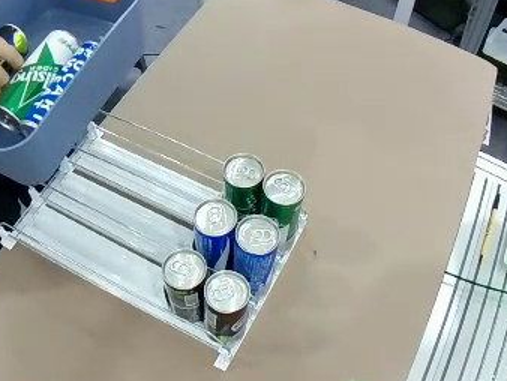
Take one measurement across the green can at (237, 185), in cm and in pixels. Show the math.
Real span ≈ 4.5 cm
Edge pixels: (224, 185), (261, 185)
Apparent span = 261 − 224 = 37 px
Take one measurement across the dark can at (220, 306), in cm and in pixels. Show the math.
Real span ≈ 4.8 cm
Edge pixels: (204, 306), (248, 306)
Apparent span = 248 − 204 = 44 px
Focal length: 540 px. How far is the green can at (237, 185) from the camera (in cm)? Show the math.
Distance = focal length × real span / apparent span = 540 × 4.5 / 37 = 65.7 cm
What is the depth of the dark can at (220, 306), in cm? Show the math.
Distance = focal length × real span / apparent span = 540 × 4.8 / 44 = 58.9 cm
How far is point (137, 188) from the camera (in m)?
0.810
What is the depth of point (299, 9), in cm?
102.1
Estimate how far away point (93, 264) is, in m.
0.752
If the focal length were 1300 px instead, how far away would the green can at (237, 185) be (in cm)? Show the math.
Distance = focal length × real span / apparent span = 1300 × 4.5 / 37 = 158.1 cm
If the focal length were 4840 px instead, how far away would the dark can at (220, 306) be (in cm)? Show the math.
Distance = focal length × real span / apparent span = 4840 × 4.8 / 44 = 528.0 cm
